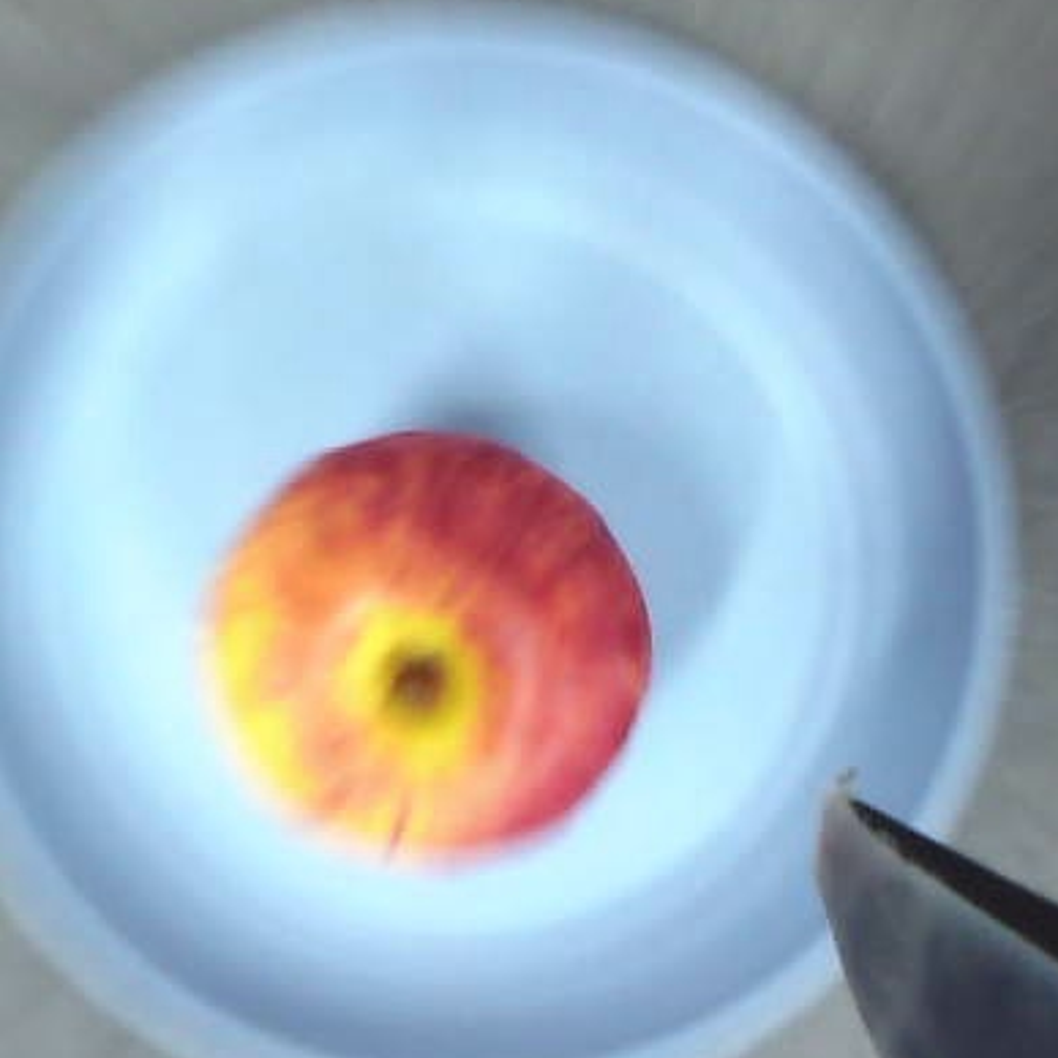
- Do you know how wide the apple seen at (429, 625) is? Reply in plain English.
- About 2.6 inches.
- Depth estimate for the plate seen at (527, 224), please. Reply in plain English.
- I'd estimate 9.7 inches.
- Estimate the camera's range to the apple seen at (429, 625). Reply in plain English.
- 7.2 inches, roughly.
